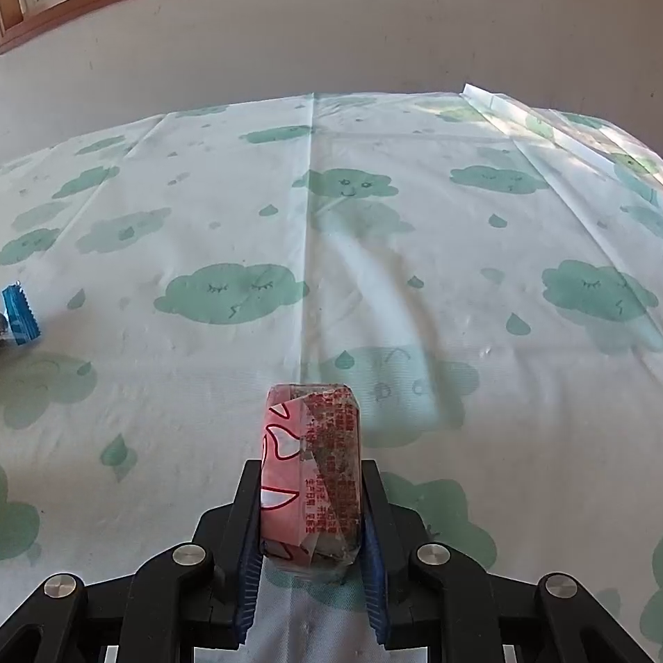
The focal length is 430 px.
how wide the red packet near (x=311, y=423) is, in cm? 2.3
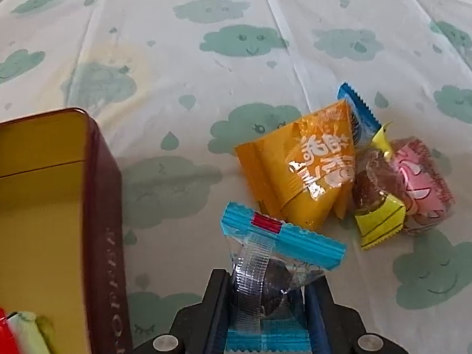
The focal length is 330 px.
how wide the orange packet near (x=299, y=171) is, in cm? 5.7
